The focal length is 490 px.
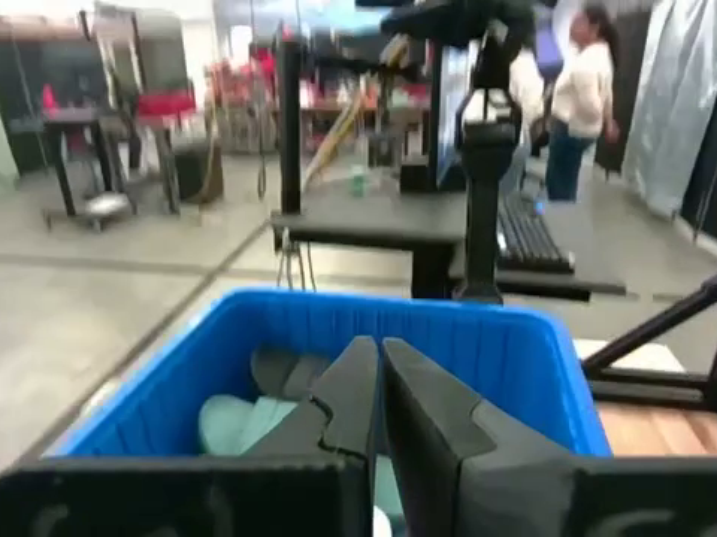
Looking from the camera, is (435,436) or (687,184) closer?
(435,436)

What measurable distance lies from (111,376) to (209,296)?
0.833 m

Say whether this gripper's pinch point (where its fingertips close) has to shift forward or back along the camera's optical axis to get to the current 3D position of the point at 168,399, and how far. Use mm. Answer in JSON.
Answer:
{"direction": "forward", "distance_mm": 389}

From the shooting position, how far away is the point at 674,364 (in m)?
0.808

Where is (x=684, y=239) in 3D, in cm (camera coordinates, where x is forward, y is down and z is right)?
(362.3, -21.1, 237.5)

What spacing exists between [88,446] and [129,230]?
402.2 centimetres

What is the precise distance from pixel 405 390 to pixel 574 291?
3.276ft

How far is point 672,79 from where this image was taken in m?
3.767

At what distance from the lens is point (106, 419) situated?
41.5 centimetres

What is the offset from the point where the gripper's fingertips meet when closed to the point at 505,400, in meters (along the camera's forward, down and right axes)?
(0.479, 0.139, 0.172)

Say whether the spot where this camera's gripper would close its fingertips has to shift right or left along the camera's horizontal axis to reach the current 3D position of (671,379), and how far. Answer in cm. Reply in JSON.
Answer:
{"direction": "right", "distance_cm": 47.6}

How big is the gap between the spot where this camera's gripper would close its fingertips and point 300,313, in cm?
54.9

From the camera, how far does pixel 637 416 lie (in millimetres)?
724

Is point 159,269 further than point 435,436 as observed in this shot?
Yes

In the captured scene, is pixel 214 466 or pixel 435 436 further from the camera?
pixel 435 436

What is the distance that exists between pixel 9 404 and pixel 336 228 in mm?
1841

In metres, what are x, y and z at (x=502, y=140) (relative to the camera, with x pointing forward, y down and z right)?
(0.672, -0.174, 0.196)

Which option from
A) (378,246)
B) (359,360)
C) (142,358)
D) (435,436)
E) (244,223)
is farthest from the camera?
(244,223)

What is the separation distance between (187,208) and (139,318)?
2.120 m

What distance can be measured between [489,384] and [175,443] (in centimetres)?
37.0

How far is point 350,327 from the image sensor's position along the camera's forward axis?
63.8 cm

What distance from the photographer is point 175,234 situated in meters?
3.875

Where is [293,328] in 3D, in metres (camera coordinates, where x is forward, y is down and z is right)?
(0.663, 0.083, -0.090)

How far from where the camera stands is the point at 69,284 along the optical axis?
120.15 inches

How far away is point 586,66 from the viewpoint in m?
2.632

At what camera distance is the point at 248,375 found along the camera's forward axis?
2.212 ft

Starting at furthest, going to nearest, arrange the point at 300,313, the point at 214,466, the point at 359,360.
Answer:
the point at 300,313, the point at 359,360, the point at 214,466
